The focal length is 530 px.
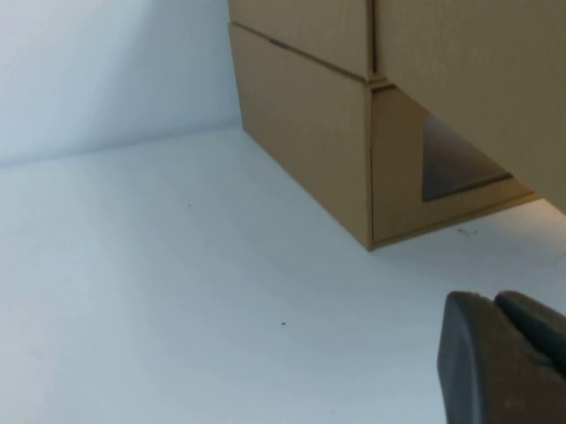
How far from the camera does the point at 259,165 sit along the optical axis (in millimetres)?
619

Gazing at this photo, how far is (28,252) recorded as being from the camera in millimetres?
493

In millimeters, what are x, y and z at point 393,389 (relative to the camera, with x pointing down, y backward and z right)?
(100, -318, 68)

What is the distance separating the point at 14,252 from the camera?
495 millimetres

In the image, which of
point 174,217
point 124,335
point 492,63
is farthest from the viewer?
point 174,217

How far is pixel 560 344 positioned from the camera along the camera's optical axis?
9.0 centimetres

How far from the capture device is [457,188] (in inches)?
18.32

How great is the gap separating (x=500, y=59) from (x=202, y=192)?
0.364 metres

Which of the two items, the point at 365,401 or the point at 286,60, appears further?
the point at 286,60

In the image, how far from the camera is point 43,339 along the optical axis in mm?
384

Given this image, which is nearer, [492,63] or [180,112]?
[492,63]

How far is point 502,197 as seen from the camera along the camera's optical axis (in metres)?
0.482

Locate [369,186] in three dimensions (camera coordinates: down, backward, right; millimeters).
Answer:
(-25, -422, 72)

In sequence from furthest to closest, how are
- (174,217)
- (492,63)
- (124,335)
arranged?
(174,217), (124,335), (492,63)

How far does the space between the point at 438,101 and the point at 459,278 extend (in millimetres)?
148

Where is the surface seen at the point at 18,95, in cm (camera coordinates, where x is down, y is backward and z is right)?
(-14.7, -64.3, -30.8)

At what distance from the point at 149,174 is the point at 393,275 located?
1.090 ft

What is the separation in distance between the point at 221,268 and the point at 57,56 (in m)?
0.370

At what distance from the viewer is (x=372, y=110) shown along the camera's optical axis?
39.0cm

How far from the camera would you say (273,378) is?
333 mm

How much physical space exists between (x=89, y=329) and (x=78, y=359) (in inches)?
1.23

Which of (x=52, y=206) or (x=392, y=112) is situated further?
(x=52, y=206)

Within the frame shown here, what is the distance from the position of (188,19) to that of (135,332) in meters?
0.430
